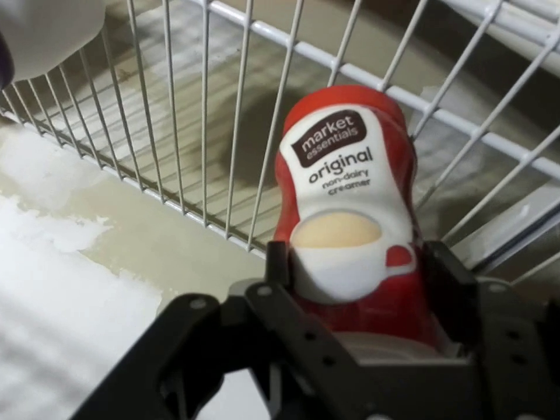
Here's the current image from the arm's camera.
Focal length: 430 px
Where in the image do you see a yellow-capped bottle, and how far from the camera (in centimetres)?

I can't tell, because I don't see any yellow-capped bottle.

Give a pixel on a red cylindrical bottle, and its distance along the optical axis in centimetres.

(346, 174), 16.9 cm

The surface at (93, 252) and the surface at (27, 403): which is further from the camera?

The surface at (93, 252) is the more distant one.

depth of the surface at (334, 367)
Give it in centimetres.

8.5 cm.

